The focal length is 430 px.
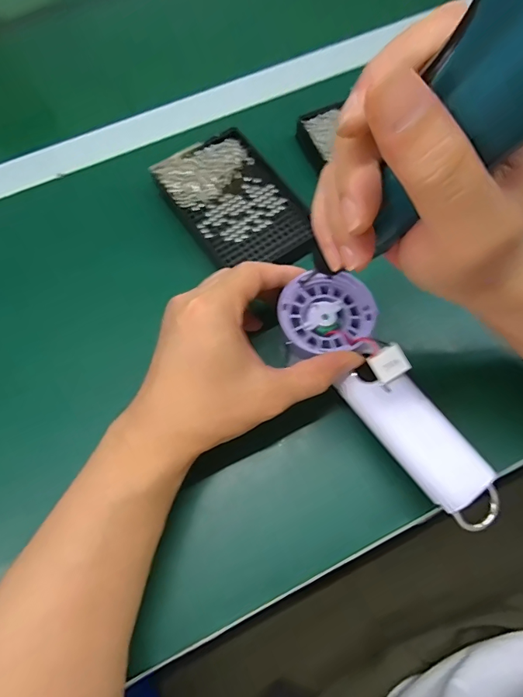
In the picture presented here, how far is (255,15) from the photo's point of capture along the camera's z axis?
100.9 cm

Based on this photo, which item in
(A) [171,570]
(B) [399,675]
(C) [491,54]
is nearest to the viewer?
(C) [491,54]

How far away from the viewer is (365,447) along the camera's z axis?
0.310m

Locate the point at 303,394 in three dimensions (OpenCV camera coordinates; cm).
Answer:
(2.5, 2.8, 25.7)

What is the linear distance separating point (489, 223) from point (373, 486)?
0.215 meters

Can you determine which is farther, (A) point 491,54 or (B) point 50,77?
(B) point 50,77

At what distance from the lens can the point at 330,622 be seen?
394mm

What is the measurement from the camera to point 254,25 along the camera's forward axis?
3.378ft

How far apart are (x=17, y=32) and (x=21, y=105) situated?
0.518 ft

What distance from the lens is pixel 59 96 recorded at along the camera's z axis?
3.788 ft

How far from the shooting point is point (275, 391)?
0.252m

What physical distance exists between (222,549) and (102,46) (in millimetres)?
1295

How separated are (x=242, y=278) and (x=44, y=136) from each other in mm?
1228

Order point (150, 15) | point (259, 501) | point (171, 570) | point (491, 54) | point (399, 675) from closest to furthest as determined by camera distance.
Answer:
point (491, 54), point (171, 570), point (259, 501), point (399, 675), point (150, 15)

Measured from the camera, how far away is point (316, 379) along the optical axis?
0.260m

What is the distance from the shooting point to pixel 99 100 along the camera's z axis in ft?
3.918

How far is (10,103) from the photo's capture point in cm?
111.0

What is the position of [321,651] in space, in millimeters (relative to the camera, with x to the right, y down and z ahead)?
(53, 268, 381)

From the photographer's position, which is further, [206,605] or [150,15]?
[150,15]

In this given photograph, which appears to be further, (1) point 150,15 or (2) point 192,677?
(1) point 150,15

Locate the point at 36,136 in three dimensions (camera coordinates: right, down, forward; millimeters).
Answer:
(-616, -580, 1177)

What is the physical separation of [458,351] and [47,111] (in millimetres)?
1276

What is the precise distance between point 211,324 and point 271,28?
1.081m
